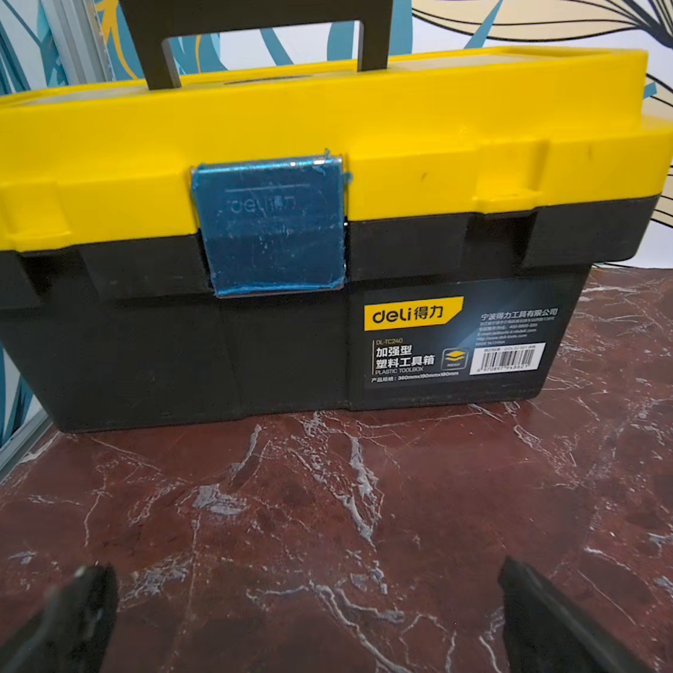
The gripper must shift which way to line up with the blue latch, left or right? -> left
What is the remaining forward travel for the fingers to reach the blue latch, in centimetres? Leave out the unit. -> 11.8
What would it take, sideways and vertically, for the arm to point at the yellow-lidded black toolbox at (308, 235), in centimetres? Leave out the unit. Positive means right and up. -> 0.1, 5.2
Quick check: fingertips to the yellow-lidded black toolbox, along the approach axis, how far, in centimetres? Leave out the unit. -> 12.0
